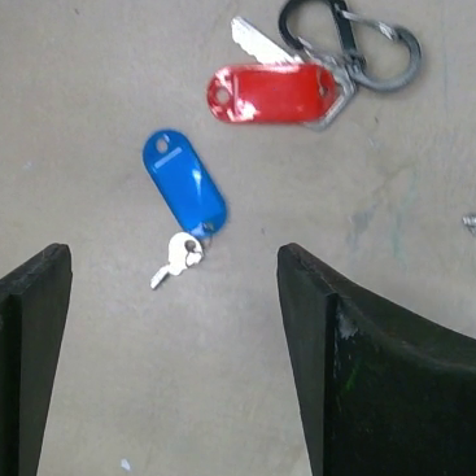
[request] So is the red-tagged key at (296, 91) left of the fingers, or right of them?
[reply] right
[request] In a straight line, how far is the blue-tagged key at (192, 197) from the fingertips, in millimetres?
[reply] 62 millimetres
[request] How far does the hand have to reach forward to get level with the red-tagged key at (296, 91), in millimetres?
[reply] 67 millimetres
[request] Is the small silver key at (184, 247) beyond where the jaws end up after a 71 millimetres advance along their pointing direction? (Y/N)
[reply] N
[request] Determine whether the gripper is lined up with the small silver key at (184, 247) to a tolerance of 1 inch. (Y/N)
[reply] N
